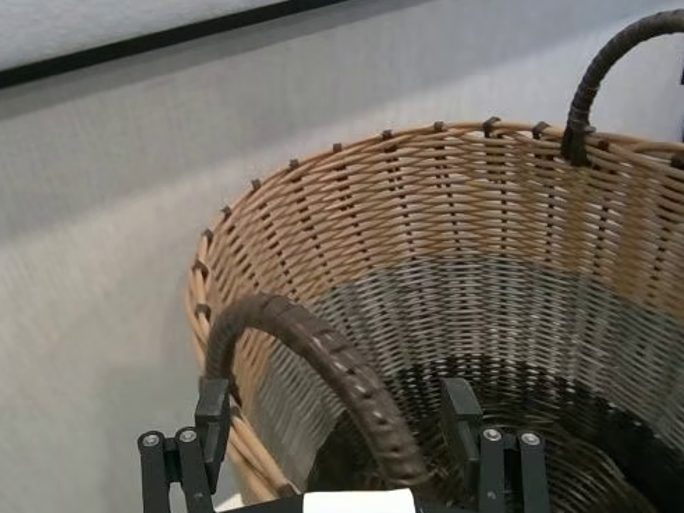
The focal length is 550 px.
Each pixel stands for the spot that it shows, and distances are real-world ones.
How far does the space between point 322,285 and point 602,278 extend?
8.52 inches

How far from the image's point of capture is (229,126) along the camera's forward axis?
0.470 metres

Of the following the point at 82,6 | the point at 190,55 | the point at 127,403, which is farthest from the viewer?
the point at 127,403

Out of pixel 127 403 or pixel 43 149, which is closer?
pixel 43 149

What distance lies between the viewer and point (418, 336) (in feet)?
1.705

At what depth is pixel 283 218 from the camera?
0.428m

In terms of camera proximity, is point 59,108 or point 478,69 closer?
point 59,108

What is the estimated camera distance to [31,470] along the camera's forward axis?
508 millimetres

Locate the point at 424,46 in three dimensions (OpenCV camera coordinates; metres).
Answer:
(0.085, -0.219, 0.569)

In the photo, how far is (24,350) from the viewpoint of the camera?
1.465 feet

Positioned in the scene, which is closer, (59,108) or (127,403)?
(59,108)

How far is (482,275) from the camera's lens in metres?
0.486

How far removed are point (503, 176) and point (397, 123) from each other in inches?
7.85

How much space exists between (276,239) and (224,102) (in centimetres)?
13.2

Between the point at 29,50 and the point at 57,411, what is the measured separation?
1.085ft

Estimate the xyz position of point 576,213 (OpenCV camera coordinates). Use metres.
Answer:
(0.170, -0.031, 0.411)

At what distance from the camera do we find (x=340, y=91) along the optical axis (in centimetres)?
52.8

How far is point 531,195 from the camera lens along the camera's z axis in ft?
1.402

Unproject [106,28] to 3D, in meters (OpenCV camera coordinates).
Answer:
(-0.158, -0.153, 0.350)

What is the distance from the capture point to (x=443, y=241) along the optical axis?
0.478m

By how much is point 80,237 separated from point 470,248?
32.6 cm

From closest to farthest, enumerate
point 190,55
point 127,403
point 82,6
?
point 82,6 < point 190,55 < point 127,403

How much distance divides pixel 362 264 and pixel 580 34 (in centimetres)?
49.4
